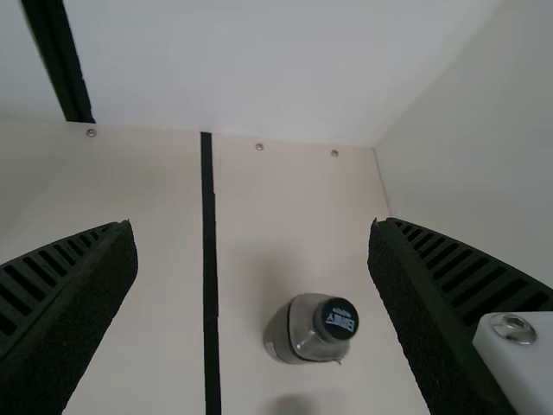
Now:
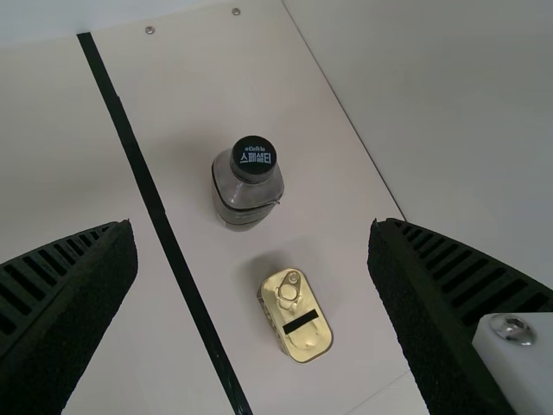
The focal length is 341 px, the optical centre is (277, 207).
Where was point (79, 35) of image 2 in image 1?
[202, 133]
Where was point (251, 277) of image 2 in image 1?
out of view
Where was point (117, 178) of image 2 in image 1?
[187, 269]
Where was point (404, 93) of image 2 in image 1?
hidden
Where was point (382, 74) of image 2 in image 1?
hidden
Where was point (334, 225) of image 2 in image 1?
[370, 387]
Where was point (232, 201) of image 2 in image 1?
[299, 348]
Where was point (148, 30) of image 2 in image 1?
[257, 146]
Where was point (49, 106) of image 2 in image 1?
[155, 184]
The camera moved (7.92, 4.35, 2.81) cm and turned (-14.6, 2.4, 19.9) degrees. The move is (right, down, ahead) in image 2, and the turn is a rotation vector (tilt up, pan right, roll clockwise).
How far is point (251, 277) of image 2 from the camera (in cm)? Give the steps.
Same point in image 1: out of view, so can't triangulate
Depth ≈ 42.4 cm
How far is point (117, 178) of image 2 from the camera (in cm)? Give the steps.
Same point in image 1: (187, 269)
Lens distortion: small
Corrected for the turn = (187, 269) rotated by (14.6, -2.4, -19.9) degrees = (186, 212)
Disparity in x = 186 - 117 = 69 px
Pixels from centre = 186 - 277 = -91 px
Depth = (focal length * move right - pixels from centre * move ahead) / disparity = (341 * 7.92 - (-91) * 2.81) / 69 = (2700.72 - (-255.71)) / 69 = 2956.43 / 69 = 42.8 cm
